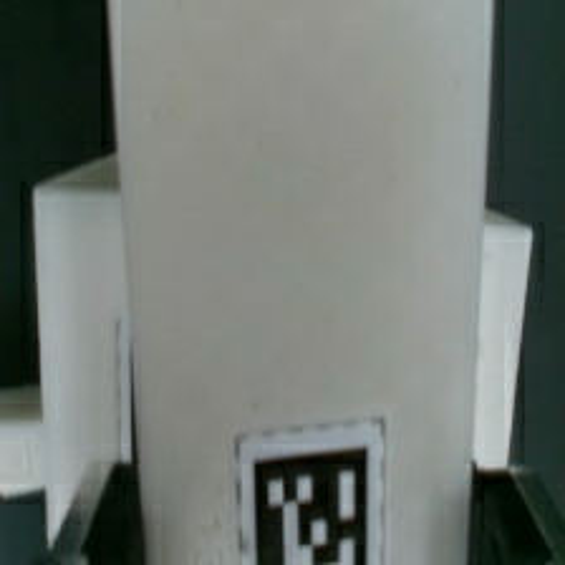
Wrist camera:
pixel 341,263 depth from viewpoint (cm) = 7.2
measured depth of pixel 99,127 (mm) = 214
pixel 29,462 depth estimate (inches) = 7.8
